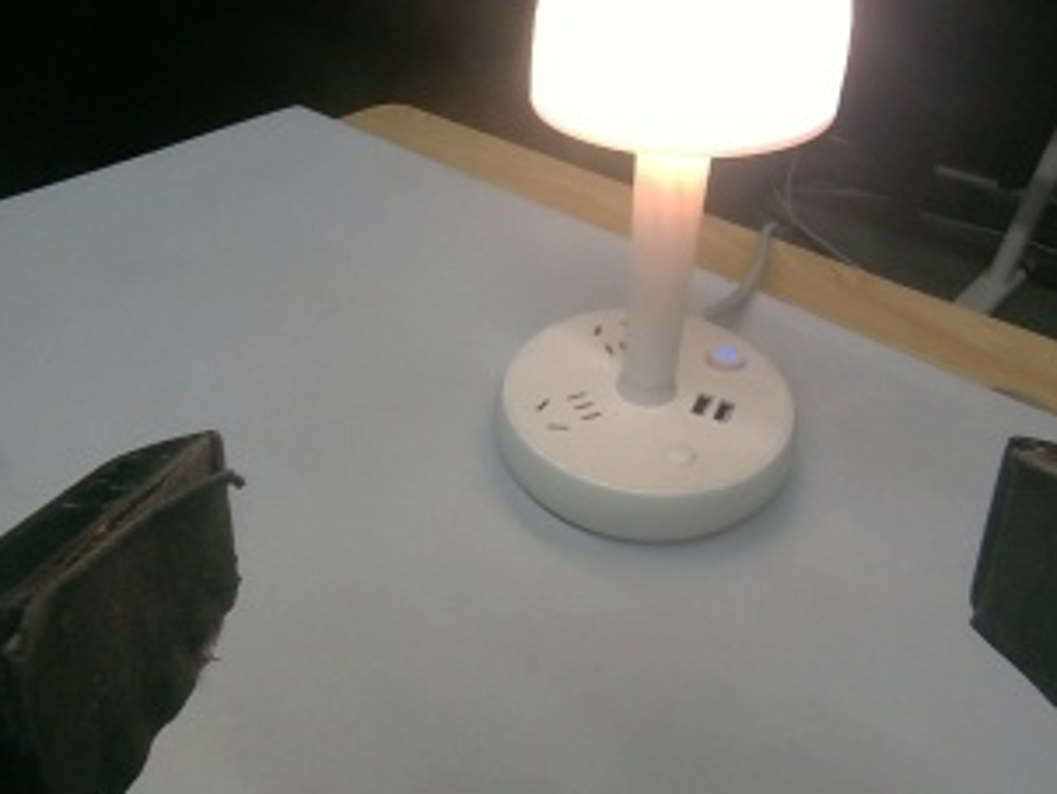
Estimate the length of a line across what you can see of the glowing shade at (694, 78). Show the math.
True span: about 8.3 cm
Opposite edges: (533, 78), (841, 78)
Apparent span = 841 - 533 = 308 px
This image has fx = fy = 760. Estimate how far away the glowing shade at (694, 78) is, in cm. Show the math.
Depth = focal length * true span / apparent span = 760 * 8.3 / 308 = 20.5 cm
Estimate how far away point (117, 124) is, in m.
0.536
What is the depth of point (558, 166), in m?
0.582
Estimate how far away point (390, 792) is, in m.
0.214
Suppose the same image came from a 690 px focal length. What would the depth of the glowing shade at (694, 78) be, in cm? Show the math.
Depth = focal length * true span / apparent span = 690 * 8.3 / 308 = 18.6 cm
